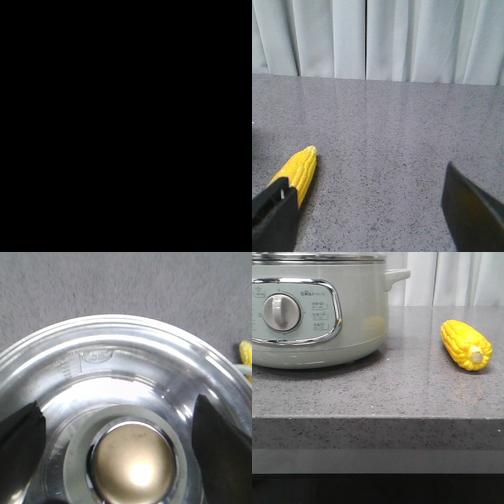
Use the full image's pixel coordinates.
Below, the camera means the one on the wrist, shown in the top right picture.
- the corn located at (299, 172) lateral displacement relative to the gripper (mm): left by 93
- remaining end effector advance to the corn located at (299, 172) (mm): 229
